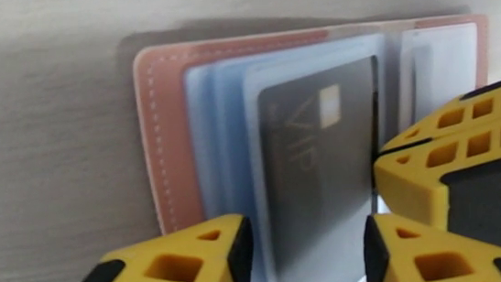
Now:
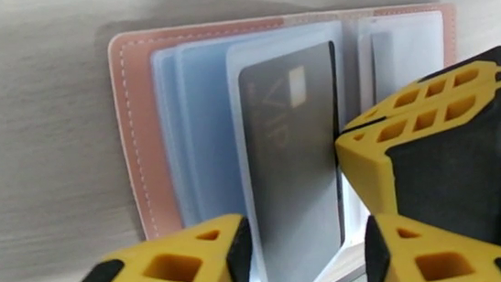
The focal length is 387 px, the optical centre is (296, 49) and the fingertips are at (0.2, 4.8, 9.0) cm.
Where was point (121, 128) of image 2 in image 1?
[148, 157]
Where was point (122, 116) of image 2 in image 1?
[149, 144]
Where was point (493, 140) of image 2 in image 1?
out of view
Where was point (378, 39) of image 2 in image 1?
[419, 53]
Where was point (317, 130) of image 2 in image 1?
[350, 151]
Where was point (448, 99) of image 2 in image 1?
[500, 121]
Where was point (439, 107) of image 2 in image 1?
[491, 130]
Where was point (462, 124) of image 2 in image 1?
out of view
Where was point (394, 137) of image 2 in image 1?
[447, 163]
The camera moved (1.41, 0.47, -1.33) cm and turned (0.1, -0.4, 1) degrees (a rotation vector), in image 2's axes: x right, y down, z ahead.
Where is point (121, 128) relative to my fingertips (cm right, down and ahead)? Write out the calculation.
Match in image 1: (148, 157)
Lens distortion: small
With the camera's turn undone = (148, 157) rotated by (-0.1, 0.4, -1) degrees = (153, 160)
Shift in x = 153 − 121 = 32 px
Pixels from centre = 153 − 296 = -143 px
Depth = (focal length × move right − pixels from centre × move ahead) ÷ shift = (387 × 1.41 − (-143) × (-1.33)) ÷ 32 = (545.67 − 190.19) ÷ 32 = 355.48 ÷ 32 = 11.1 cm
Right of the camera ≈ -5.6 cm
Down from the camera ≈ 2.5 cm
From the fingertips = (right, down, depth) − fingertips = (-5.6, 2.5, 11.1) − (0.2, 4.8, 9.0) = (-5.8, -2.3, 2.1) cm
Would closing now pinch that exact spot? no
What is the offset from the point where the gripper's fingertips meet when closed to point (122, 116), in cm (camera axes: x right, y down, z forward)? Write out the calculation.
Match in image 1: (149, 144)
Lens distortion: small
With the camera's turn undone = (149, 144) rotated by (-0.1, 0.4, -1) degrees = (154, 147)
Shift in x = 154 − 122 = 32 px
Pixels from centre = 154 − 296 = -142 px
Depth = (focal length × move right − pixels from centre × move ahead) ÷ shift = (387 × 1.41 − (-142) × (-1.33)) ÷ 32 = (545.67 − 188.86) ÷ 32 = 356.81 ÷ 32 = 11.2 cm
Right of the camera ≈ -5.6 cm
Down from the camera ≈ 2.1 cm
From the fingertips = (right, down, depth) − fingertips = (-5.6, 2.1, 11.2) − (0.2, 4.8, 9.0) = (-5.8, -2.7, 2.2) cm
Would closing now pinch that exact spot? no
